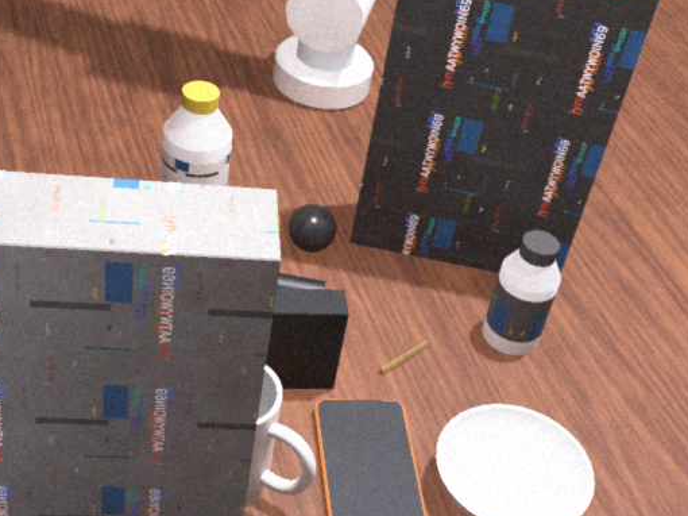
estimated depth of the ball at (312, 227) ... 39.0 inches
Euclidean distance the ball at (312, 227) to the box at (306, 337) ... 6.3 inches
the bottle at (524, 295)–the spot at (368, 24) distance ... 21.1 inches
the spot at (120, 492) camera range ... 24.7 inches
farther object (the spot at (368, 24) | the phone at (371, 477)) ... The spot at (368, 24)
camera range to the box at (306, 337) ... 33.7 inches
point-to-point distance the phone at (371, 477)–the spot at (4, 372) ... 13.4 inches
d(the spot at (420, 157), the spot at (150, 495)) ... 17.1 inches
